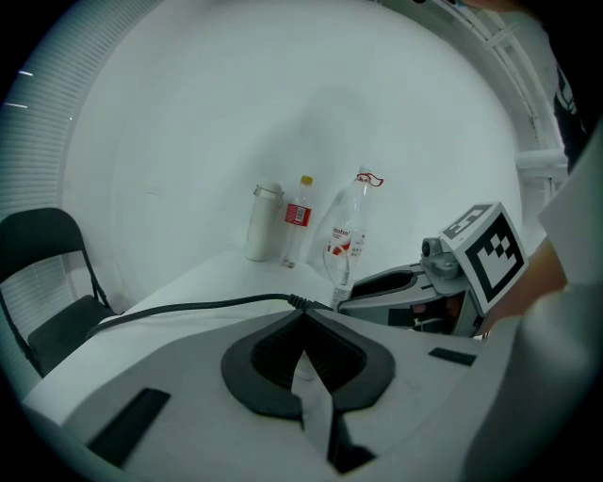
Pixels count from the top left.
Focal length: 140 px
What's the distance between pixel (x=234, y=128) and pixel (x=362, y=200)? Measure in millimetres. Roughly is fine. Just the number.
430
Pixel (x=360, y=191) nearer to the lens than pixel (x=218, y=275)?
No
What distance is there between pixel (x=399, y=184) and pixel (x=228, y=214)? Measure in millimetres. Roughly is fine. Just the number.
534
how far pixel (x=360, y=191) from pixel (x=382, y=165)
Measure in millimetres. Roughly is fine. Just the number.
135
